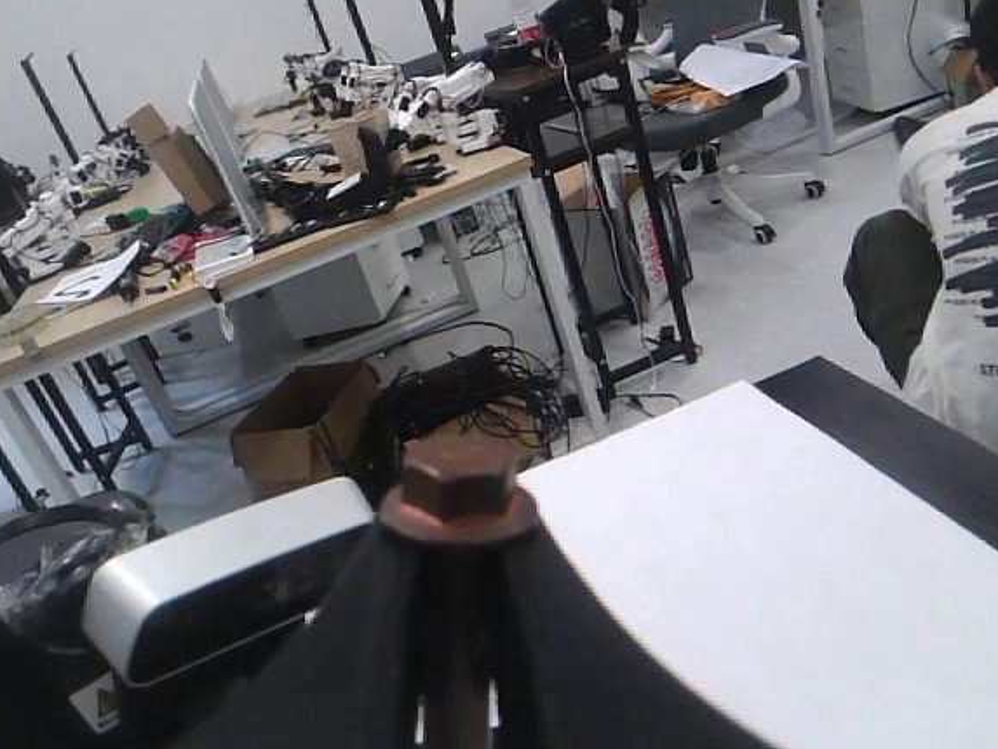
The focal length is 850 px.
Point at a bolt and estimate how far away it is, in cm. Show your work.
Location: (458, 478)
Edge pixels: (403, 480), (514, 480)
Size in pixels = 514 − 403 = 111 px
True size ≈ 1.4 cm
Distance from the camera = focal length × true size ÷ size in pixels = 850 × 1.4 ÷ 111 = 10.7 cm
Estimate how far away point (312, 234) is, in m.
1.746
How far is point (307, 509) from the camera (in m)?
0.217
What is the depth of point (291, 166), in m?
2.351
